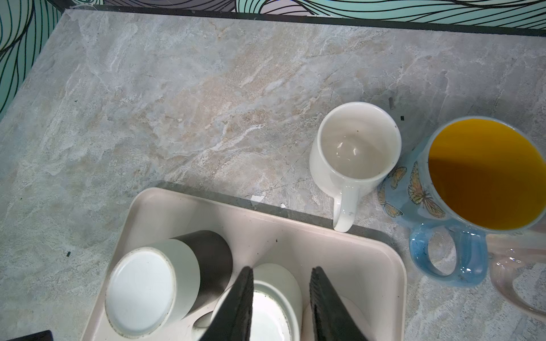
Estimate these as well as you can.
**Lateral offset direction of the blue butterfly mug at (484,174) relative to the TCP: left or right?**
Right.

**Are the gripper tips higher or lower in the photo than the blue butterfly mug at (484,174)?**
Lower.

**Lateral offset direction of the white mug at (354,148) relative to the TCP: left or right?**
Right.

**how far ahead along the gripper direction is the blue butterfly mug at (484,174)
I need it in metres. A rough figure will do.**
0.10 metres.

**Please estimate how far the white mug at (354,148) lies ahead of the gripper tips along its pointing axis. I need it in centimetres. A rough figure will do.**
20 centimetres.

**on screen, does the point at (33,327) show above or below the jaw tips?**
Below.

